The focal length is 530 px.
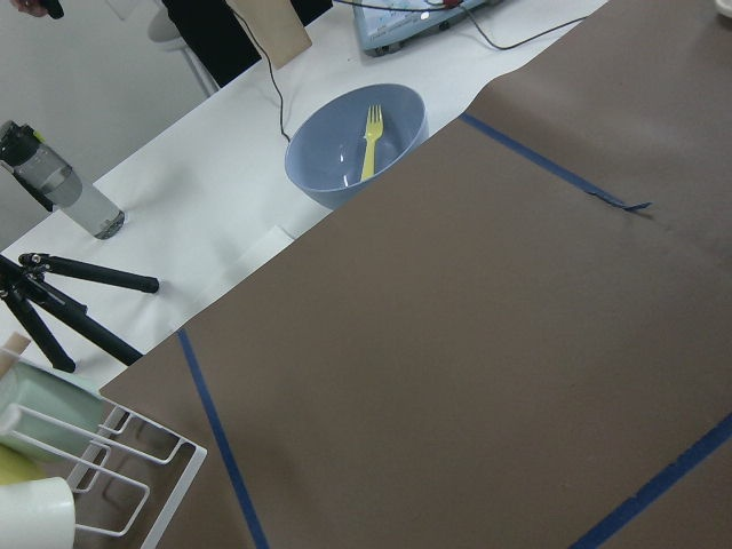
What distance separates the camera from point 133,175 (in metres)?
1.05

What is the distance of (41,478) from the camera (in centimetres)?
40.5

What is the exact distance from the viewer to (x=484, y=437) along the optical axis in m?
0.39

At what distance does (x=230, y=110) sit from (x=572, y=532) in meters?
0.95

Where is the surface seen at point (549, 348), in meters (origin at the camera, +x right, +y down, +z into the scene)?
(0.139, 0.054, 0.404)

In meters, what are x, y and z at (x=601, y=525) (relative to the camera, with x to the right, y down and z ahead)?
(0.144, 0.153, 0.326)

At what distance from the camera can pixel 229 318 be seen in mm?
559

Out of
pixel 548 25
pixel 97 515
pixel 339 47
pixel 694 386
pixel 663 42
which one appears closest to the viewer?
pixel 694 386

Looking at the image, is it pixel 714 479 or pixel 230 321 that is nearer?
pixel 714 479

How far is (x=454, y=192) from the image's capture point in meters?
0.54

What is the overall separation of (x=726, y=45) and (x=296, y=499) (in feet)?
1.86

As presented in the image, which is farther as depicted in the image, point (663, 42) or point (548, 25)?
point (548, 25)

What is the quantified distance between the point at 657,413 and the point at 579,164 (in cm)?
24.1

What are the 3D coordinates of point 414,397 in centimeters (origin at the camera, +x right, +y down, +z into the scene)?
(3.8, 9.6, 42.5)

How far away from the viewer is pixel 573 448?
35.8 centimetres

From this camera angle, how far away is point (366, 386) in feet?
1.47

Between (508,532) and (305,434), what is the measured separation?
0.18m

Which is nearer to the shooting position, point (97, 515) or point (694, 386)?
point (694, 386)

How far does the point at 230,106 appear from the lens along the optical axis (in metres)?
1.05

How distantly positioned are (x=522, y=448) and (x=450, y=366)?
0.09m

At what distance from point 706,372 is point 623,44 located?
37.6 centimetres

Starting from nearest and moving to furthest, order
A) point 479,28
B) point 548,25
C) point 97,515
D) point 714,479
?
point 714,479 → point 97,515 → point 548,25 → point 479,28

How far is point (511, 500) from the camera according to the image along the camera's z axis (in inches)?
13.97
